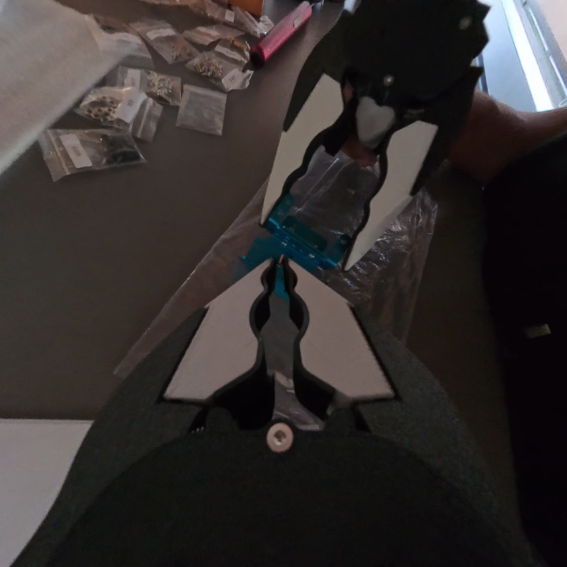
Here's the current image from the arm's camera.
Question: Which sits further from the lens, the spot at pixel (247, 376) or the spot at pixel (23, 185)?
Answer: the spot at pixel (23, 185)

Question: Pick the nearer of the spot at pixel (512, 7) and the spot at pixel (135, 248).
Answer: the spot at pixel (135, 248)

Question: Please report the distance between the lens and the spot at pixel (400, 30). Roughly is fine.
Answer: 13 centimeters

Question: distance the spot at pixel (247, 376) and the spot at pixel (400, 30)
Roughly is fine.
Answer: 20 centimeters

Question: What's the distance between the spot at pixel (135, 248) and the spot at pixel (512, 7)? Roughly is fine.
Answer: 441 centimeters

Question: Between the spot at pixel (149, 130) and the spot at pixel (23, 185), how far is it? Roughly is fine.
Answer: 10 centimeters

Question: Depth of the spot at pixel (226, 283) from the viewer? Roughly is fine.
Answer: 18 centimeters

